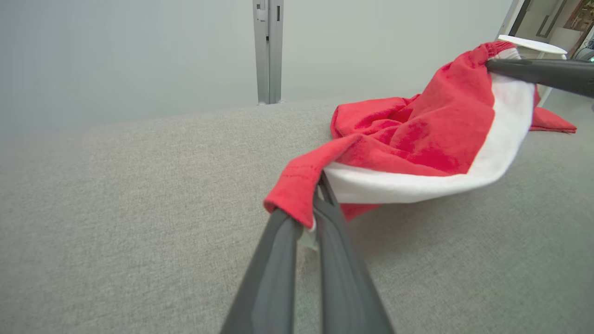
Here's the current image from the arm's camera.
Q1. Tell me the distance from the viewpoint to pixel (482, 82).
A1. 18.2 cm

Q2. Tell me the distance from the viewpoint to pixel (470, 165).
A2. 13.6 cm

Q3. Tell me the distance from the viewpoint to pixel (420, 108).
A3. 20.6 cm

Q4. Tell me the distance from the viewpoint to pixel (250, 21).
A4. 57.8 cm

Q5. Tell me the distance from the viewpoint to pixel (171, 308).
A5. 14.7 cm

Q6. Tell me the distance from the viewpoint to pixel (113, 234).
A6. 18.3 cm

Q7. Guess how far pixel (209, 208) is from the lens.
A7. 20.8 cm

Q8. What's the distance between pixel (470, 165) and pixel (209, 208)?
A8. 20.4 cm

